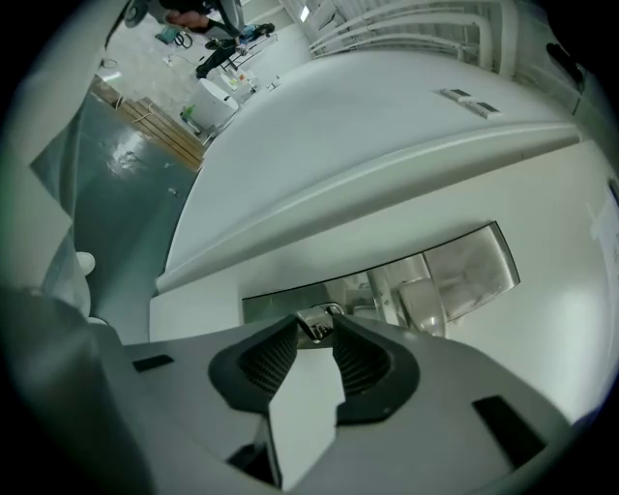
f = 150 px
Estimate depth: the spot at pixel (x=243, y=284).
8.8 inches.
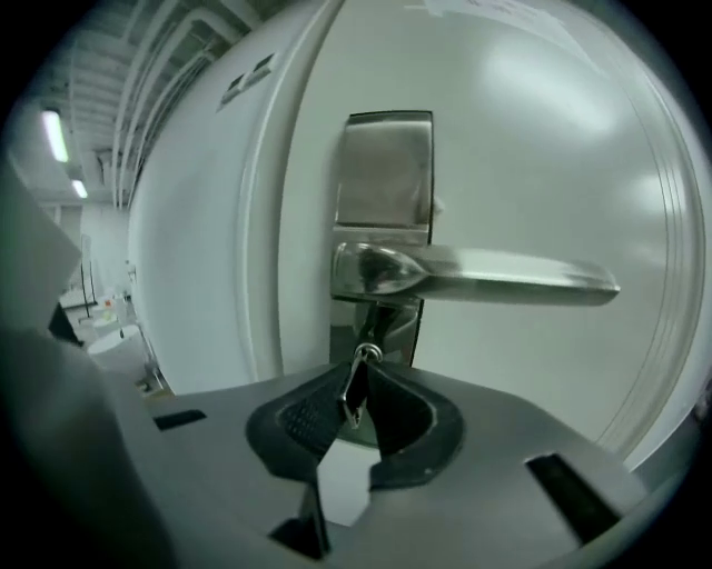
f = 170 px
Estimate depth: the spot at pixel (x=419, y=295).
4.6 inches.
